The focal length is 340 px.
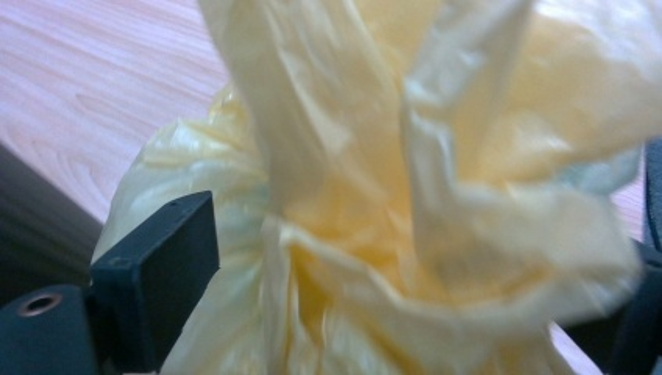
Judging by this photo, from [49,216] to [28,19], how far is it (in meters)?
0.33

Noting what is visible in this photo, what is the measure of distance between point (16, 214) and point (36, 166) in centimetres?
17.1

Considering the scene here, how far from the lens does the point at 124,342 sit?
6.3 cm

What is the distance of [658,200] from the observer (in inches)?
10.09

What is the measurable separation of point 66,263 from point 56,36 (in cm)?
30.5

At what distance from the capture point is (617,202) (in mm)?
262

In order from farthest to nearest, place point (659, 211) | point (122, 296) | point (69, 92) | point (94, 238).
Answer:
1. point (69, 92)
2. point (659, 211)
3. point (94, 238)
4. point (122, 296)

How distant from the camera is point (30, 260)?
14.0cm

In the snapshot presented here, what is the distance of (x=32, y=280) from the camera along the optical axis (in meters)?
0.14

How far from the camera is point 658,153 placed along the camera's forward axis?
272mm

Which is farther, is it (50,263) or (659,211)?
(659,211)

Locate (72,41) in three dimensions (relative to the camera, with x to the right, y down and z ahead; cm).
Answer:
(-26.2, -14.8, 34.2)

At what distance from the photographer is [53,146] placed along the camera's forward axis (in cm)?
28.0

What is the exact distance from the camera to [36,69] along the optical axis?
322mm

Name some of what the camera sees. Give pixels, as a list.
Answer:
- film [391, 203]

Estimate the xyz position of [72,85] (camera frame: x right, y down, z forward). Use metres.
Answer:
(-0.240, -0.095, 0.313)

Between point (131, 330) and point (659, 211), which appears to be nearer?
point (131, 330)
